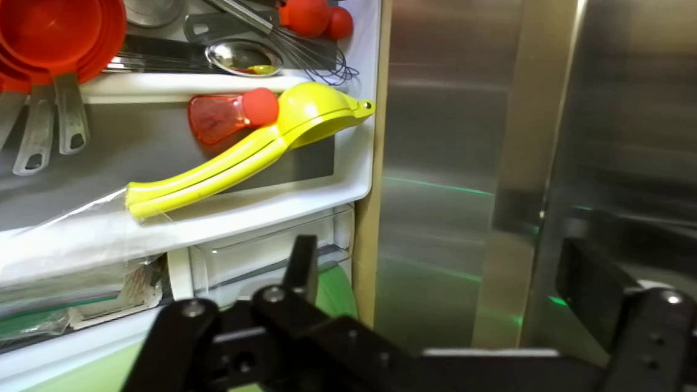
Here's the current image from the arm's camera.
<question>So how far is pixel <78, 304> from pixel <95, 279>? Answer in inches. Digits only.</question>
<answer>0.9</answer>
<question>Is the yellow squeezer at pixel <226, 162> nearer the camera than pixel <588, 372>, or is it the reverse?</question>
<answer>pixel <588, 372></answer>
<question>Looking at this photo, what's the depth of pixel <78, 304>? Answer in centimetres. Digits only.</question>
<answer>33.0</answer>
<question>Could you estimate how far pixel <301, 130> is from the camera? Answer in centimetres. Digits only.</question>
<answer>39.4</answer>
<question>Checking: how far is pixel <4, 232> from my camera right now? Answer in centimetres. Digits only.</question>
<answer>30.7</answer>
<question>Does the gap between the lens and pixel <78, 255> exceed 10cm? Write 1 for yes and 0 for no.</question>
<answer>1</answer>
